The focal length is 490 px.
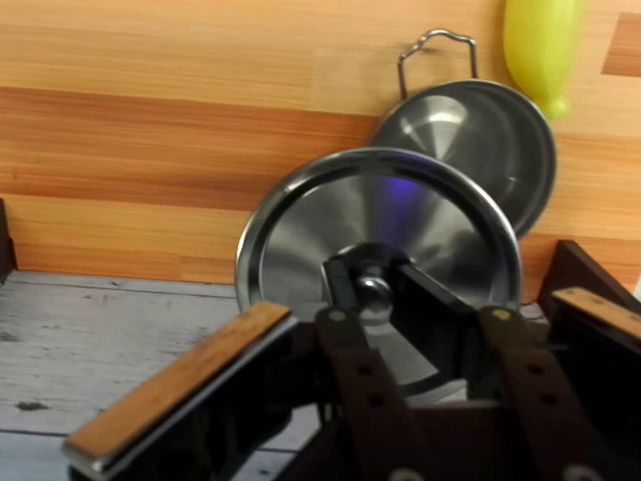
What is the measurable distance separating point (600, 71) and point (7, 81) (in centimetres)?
31.9

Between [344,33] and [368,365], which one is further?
[344,33]

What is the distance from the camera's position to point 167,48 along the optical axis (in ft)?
0.83

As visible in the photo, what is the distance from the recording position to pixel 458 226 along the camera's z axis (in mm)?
188

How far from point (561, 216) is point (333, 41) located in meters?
0.17

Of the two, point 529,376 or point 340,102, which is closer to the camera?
point 529,376

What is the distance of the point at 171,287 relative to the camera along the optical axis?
30.2cm

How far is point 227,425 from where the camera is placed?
0.10 meters

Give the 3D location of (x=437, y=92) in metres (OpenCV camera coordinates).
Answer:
(0.057, -0.072, 0.242)

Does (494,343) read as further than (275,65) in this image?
No

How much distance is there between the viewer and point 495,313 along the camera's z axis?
12.5 centimetres

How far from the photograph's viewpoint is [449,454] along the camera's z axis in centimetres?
8.4

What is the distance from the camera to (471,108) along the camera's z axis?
24.8cm

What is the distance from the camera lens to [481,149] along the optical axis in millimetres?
257

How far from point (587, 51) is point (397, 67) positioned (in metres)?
0.10

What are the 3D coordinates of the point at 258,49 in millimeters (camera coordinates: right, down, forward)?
(-33, -101, 256)

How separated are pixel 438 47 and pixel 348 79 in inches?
1.94
